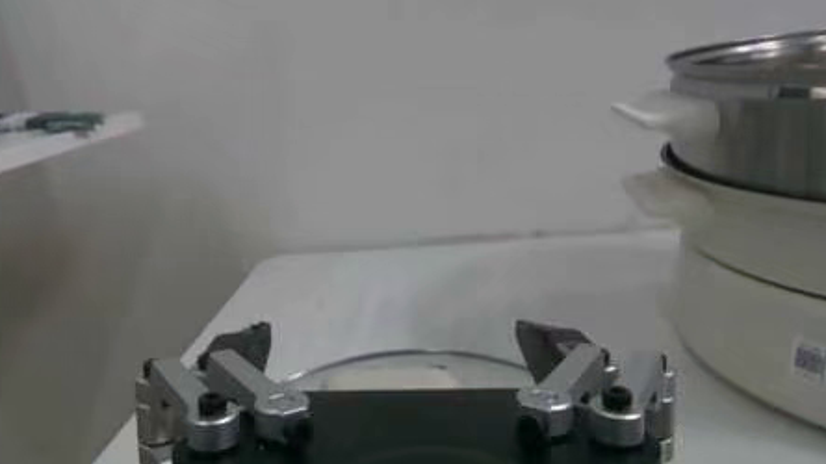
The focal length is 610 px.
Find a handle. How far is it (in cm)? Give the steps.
Location: (682, 116)
Endpoints: (622, 102), (719, 126)
Span in pixels = √((719 − 622)² + (126 − 102)²) = 100 px
Physical span ≈ 6.6 cm
Distance from the camera = focal length × physical span / span in pixels = 610 × 6.6 / 100 = 40.3 cm
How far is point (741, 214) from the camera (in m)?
0.365
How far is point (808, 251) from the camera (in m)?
0.337
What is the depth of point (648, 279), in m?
0.592
